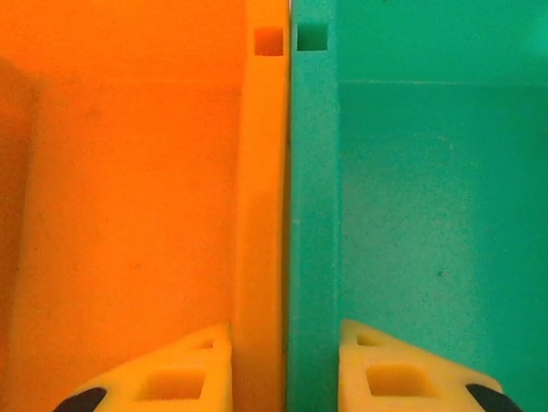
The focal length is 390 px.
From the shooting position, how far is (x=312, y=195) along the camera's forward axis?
7.4 cm

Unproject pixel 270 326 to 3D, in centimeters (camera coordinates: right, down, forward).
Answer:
(-0.1, 2.3, 7.5)

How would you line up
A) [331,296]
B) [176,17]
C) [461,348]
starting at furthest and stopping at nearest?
[461,348], [176,17], [331,296]

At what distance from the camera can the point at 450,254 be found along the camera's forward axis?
0.500 ft

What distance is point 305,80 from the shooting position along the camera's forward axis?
7.7cm

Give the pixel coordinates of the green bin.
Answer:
(444, 217)

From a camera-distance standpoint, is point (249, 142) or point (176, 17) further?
point (176, 17)

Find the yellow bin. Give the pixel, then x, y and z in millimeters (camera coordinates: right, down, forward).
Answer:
(129,207), at (-58, 1, 157)

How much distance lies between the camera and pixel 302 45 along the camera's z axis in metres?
0.083

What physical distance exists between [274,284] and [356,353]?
0.066 feet

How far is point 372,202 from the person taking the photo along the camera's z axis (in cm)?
15.5

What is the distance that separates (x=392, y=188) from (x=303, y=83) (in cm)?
9.0

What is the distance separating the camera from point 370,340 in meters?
0.079

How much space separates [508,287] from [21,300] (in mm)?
193

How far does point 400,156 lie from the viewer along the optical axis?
0.157 meters

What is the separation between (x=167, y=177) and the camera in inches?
6.20

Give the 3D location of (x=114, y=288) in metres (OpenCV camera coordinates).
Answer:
(-0.063, 0.032, 0.153)

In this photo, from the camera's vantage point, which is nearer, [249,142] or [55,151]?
[249,142]

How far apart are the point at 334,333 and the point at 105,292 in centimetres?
11.3
